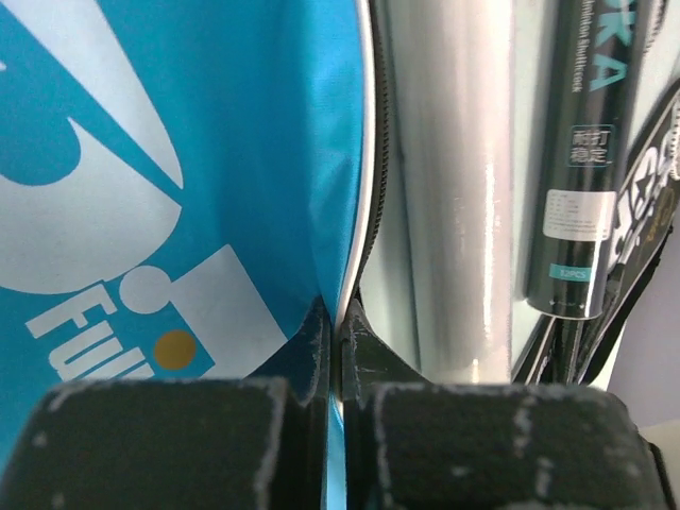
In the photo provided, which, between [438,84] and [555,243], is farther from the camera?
[555,243]

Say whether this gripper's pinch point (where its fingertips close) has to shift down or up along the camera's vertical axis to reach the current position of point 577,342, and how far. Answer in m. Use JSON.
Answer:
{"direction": "down", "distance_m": 0.077}

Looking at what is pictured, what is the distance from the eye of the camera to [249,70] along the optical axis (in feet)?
0.504

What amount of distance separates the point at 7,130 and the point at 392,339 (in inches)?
9.47

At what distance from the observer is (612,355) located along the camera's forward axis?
700 mm

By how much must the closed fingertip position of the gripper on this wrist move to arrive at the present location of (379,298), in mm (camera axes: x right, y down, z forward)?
(26, 9, 130)

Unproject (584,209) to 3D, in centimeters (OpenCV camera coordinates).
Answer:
(21.1, -4.2, 36.0)

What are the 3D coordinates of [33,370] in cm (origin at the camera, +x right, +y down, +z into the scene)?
(-11.7, 4.2, 15.5)

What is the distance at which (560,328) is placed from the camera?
18.42 inches

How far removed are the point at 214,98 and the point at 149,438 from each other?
0.153 metres

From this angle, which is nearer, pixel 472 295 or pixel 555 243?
pixel 472 295

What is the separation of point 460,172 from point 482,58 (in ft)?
0.193

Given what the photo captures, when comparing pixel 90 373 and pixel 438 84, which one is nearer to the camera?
pixel 90 373

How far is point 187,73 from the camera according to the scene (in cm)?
15.5

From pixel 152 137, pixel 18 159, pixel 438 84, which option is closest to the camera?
pixel 18 159

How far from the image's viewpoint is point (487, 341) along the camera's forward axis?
0.280 meters

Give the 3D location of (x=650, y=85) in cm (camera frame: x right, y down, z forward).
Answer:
(41.1, -23.1, 55.0)

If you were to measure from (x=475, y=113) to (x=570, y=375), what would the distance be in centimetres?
37.2

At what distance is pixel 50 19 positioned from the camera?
0.133m

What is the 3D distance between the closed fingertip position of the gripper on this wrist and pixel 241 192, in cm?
6.4

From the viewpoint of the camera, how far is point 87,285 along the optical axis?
0.520 feet

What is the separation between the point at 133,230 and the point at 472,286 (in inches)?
7.63

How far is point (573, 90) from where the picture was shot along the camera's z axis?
1.123ft

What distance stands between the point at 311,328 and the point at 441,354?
20.1cm

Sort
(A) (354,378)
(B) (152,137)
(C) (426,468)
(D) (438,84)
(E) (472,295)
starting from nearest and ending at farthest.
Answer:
1. (C) (426,468)
2. (A) (354,378)
3. (B) (152,137)
4. (D) (438,84)
5. (E) (472,295)

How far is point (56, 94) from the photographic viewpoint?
138mm

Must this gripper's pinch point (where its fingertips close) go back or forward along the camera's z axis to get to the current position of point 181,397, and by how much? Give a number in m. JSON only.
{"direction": "back", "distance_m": 0.116}
